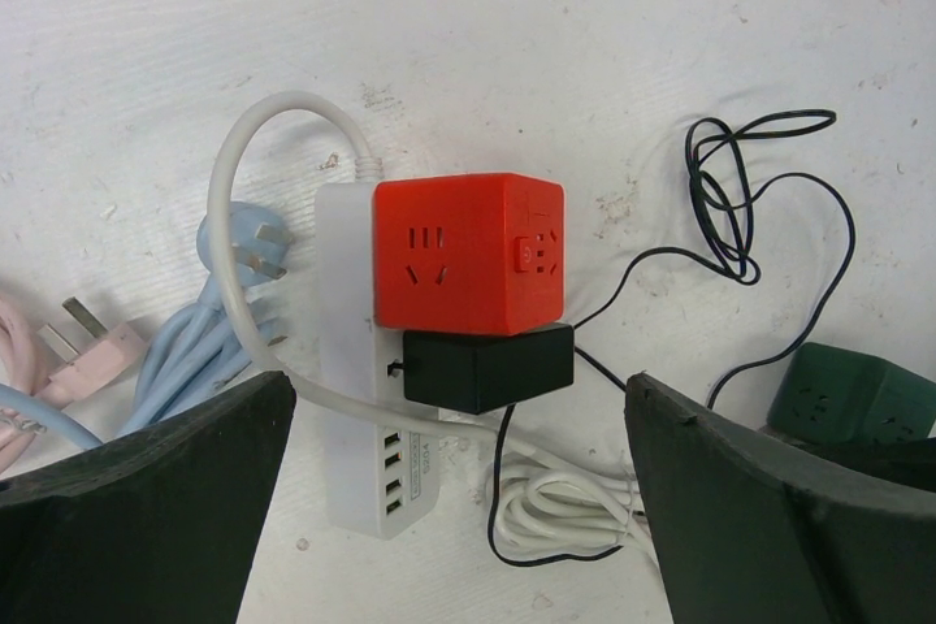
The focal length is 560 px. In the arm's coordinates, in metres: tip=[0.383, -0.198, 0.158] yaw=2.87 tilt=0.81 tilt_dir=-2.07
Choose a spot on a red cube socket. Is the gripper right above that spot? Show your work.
Red cube socket: pixel (468, 228)
Going straight down, the gripper lands at: (415, 335)
Gap right in the picture ≈ 0.016 m
Gap up in the picture ≈ 0.044 m
Picture right, in the arm's axes = (cos(yaw), sin(yaw)) = (cos(2.87), sin(2.87)) = (-0.963, 0.268)
Picture up, in the arm's axes = (-sin(yaw), cos(yaw)) = (-0.268, -0.963)
Move = gap right × picture right + gap up × picture up = 0.016 × (-0.963, 0.268) + 0.044 × (-0.268, -0.963) = (-0.027, -0.038) m
New position = tip + move = (0.383, -0.198) + (-0.027, -0.038) = (0.356, -0.236) m
Distance to move = √((-0.027)² + (-0.038)²) = 0.047 m
Lined up (within 0.02 m)? 0.047 ≥ 0.02, so no
